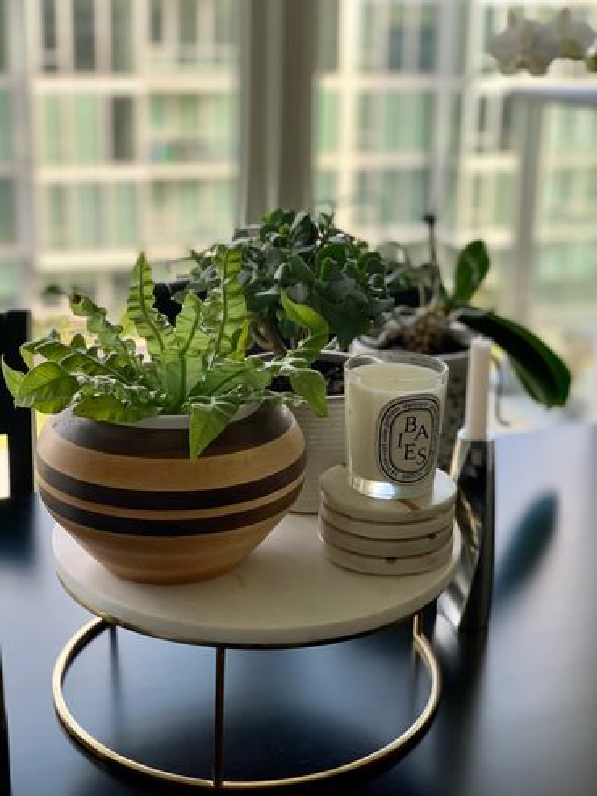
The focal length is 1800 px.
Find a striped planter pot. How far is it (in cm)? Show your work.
Pixel: (170, 490)
Endpoints: (41, 493), (299, 486)
Size in the image = √((299 - 41)² + (493 - 486)²) = 258 px
Actual size ≈ 17.4 cm
Distance from the camera = focal length × actual size / size in the image = 1800 × 17.4 / 258 = 121.4 cm
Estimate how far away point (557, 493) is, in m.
1.712
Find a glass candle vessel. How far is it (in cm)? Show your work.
Pixel: (394, 423)
Endpoints: (388, 498), (402, 354)
Size in the image = √((402 - 388)² + (498 - 354)²) = 145 px
Actual size ≈ 10.3 cm
Distance from the camera = focal length × actual size / size in the image = 1800 × 10.3 / 145 = 127.9 cm
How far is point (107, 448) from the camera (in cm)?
121.0
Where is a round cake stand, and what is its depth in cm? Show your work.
Pixel: (252, 628)
Endpoints: (68, 641), (420, 619)
Size in the image = √((420 - 68)² + (641 - 619)²) = 353 px
Actual size ≈ 24.4 cm
Distance from the camera = focal length × actual size / size in the image = 1800 × 24.4 / 353 = 124.4 cm
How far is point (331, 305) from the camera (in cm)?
130.6
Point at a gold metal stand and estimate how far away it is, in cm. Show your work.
Pixel: (220, 722)
Endpoints: (58, 716), (426, 725)
Size in the image = √((426 - 58)² + (725 - 716)²) = 368 px
Actual size ≈ 26.4 cm
Distance from the camera = focal length × actual size / size in the image = 1800 × 26.4 / 368 = 129.1 cm
